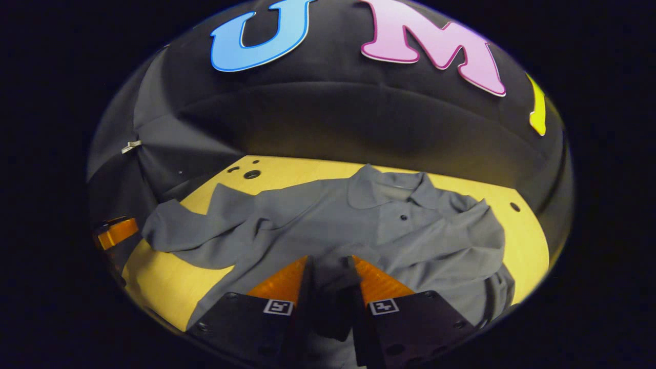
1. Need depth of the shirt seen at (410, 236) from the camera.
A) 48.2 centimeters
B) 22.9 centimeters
B
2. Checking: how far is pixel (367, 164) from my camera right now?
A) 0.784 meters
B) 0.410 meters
B
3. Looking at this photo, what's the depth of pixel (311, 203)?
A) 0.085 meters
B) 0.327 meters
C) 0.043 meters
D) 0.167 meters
B
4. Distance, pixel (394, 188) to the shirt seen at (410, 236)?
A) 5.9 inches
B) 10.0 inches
A
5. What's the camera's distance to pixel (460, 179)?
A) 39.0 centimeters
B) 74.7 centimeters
A
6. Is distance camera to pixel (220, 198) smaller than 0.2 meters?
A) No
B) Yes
A
